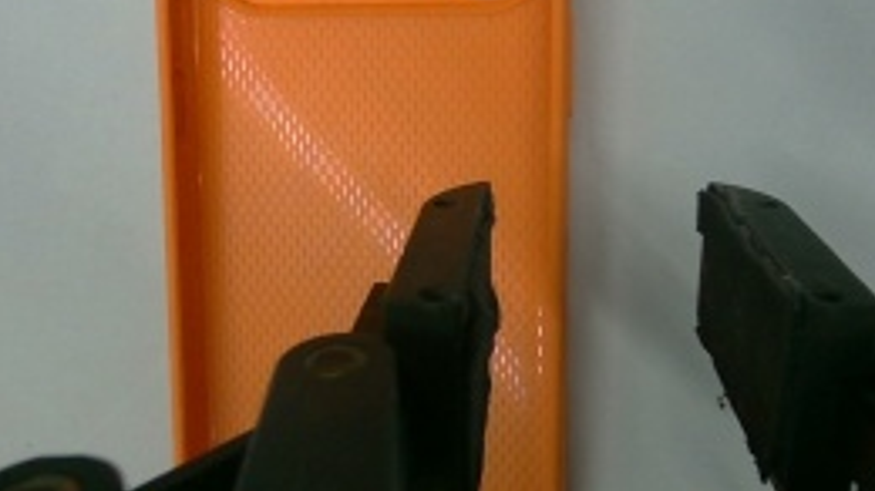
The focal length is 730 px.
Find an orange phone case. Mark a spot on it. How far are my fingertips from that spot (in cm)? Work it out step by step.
Where the fingertips would meet: pixel (594, 253), depth ≈ 11.2 cm
Orange phone case: pixel (368, 82), depth ≈ 14.3 cm
Forward = object depth - fingertip depth = 14.3 - 11.2 = 3.1 cm
Right of the fingertips ≈ -4.2 cm
Down from the fingertips ≈ -3.1 cm
Distance = √(forward² + right² + down²) = √(3.1² + (-4.2)² + (-3.1)²) = 6.1 cm
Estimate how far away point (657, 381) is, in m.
0.143
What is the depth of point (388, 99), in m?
0.143
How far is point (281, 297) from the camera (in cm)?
14.8
